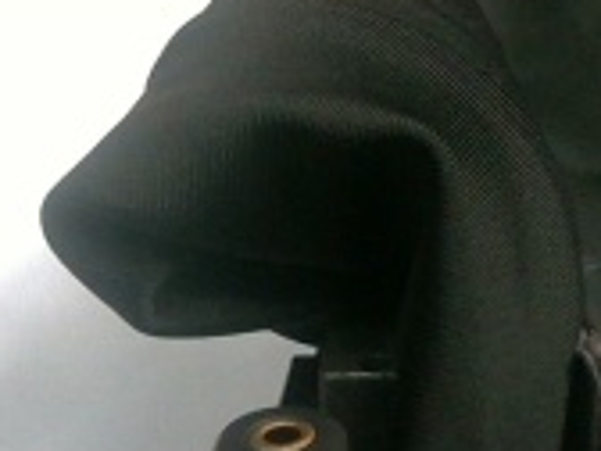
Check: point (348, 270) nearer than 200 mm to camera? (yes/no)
Yes
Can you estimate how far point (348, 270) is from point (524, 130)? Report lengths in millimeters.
Approximately 27 mm
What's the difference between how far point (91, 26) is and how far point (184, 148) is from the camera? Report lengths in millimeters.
Approximately 279 mm
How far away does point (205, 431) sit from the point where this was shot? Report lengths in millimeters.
Approximately 250 mm
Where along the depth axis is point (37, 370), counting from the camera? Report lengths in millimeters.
Approximately 250 mm
